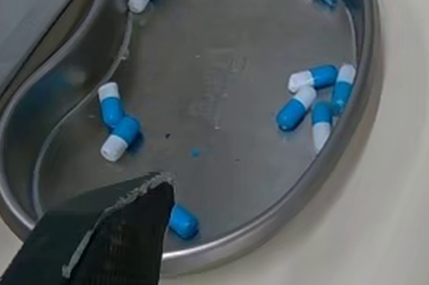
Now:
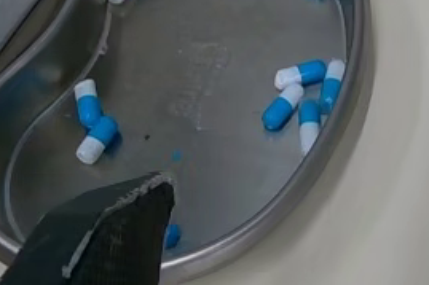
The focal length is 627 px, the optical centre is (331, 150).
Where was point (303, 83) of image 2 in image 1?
[316, 86]
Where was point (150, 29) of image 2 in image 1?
[169, 36]
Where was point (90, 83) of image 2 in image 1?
[113, 86]
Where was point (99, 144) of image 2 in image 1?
[122, 142]
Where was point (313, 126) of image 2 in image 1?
[325, 126]
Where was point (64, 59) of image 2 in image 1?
[88, 64]
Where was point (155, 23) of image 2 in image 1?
[174, 30]
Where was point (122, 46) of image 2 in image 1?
[142, 52]
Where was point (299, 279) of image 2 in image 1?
[311, 269]
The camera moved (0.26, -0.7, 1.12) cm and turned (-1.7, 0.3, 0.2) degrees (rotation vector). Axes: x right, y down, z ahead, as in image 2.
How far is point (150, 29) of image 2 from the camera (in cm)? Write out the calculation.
Same point in image 1: (169, 36)
Lens distortion: small
With the camera's turn undone = (169, 36) rotated by (1.7, -0.3, -0.2) degrees = (164, 17)
Shift in x = 164 − 150 = 14 px
Pixels from centre = 164 − 331 = -167 px
Depth = (focal length × move right − pixels from centre × move ahead) ÷ shift = (627 × 0.26 − (-167) × 1.12) ÷ 14 = (163.02 − (-187.04)) ÷ 14 = 350.06 ÷ 14 = 25.0 cm
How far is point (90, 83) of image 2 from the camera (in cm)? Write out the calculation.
Same point in image 1: (113, 86)
Lens distortion: small
With the camera's turn undone = (113, 86) rotated by (1.7, -0.3, -0.2) degrees = (108, 68)
Shift in x = 108 − 90 = 18 px
Pixels from centre = 108 − 331 = -223 px
Depth = (focal length × move right − pixels from centre × move ahead) ÷ shift = (627 × 0.26 − (-223) × 1.12) ÷ 18 = (163.02 − (-249.76)) ÷ 18 = 412.78 ÷ 18 = 22.9 cm
